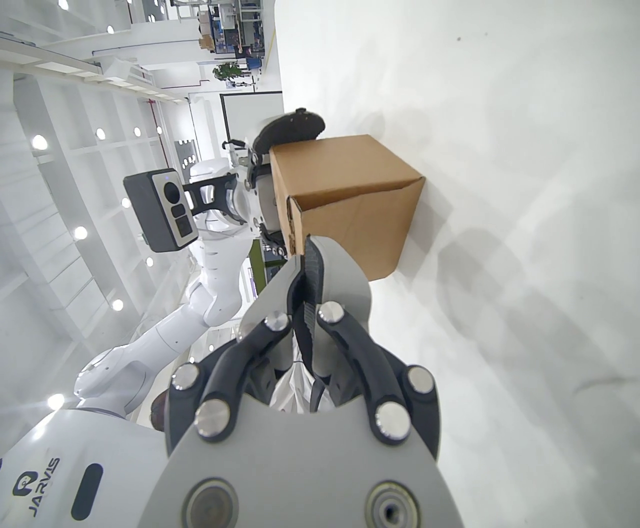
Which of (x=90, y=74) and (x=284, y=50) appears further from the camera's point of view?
(x=90, y=74)

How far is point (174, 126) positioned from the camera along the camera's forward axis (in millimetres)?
6283

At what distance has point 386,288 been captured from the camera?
0.694ft

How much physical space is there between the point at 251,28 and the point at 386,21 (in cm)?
566.9

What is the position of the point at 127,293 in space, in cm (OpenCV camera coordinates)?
(-385.8, 90.8, 475.5)

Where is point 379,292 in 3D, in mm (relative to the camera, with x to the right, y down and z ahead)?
(62, 40, 229)

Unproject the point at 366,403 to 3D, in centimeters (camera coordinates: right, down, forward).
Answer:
(1.4, 4.0, 6.0)

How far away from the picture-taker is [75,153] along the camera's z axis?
3.997 metres

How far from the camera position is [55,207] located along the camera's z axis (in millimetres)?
3817

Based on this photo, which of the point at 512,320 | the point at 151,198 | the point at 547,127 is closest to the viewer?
the point at 547,127

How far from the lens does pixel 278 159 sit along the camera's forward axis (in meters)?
0.155

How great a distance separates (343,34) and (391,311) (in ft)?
0.803

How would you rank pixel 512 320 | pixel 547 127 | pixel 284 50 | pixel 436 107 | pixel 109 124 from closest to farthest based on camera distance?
pixel 547 127, pixel 512 320, pixel 436 107, pixel 284 50, pixel 109 124

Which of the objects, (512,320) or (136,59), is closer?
(512,320)

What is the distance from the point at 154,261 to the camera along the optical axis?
5830 millimetres

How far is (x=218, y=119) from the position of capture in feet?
19.744

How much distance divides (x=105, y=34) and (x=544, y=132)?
6571 millimetres

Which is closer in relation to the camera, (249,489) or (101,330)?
(249,489)

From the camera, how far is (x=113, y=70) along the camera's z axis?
415.6 centimetres

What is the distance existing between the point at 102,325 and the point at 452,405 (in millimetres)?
5921

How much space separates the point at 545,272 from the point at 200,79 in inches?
296.97

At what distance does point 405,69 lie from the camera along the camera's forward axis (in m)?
0.132

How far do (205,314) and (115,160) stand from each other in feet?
20.800
